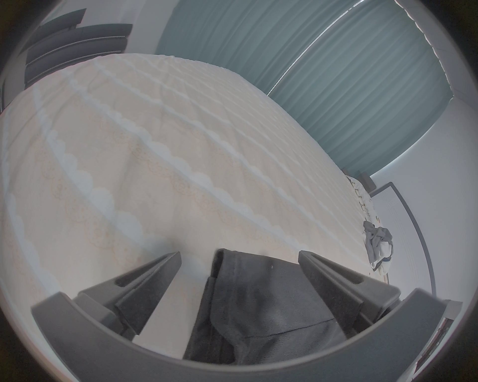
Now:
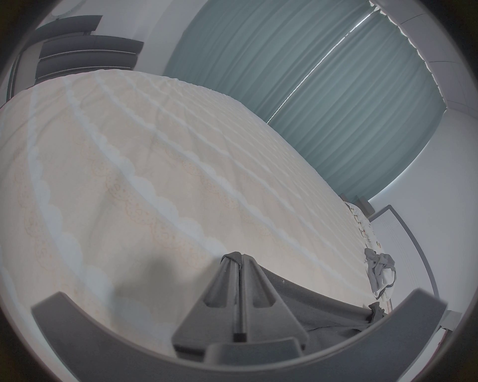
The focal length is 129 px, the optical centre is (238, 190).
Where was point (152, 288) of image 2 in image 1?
[174, 225]
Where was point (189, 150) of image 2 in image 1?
[194, 120]
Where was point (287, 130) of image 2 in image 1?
[288, 102]
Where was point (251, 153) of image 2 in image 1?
[251, 122]
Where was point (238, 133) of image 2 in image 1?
[238, 104]
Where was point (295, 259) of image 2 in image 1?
[293, 214]
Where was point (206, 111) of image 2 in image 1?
[206, 84]
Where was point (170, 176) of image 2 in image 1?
[181, 141]
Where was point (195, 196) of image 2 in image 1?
[204, 156]
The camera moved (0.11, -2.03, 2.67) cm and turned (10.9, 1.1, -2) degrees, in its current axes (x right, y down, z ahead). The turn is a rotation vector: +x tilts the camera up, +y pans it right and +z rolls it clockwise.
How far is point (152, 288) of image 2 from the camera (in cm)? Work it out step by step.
Same point in image 1: (174, 225)
Lens distortion: too large to triangulate
Estimated depth ≈ 6.3 cm
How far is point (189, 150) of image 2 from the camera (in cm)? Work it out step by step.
Same point in image 1: (194, 120)
Lens distortion: too large to triangulate
Estimated depth ≈ 17.5 cm
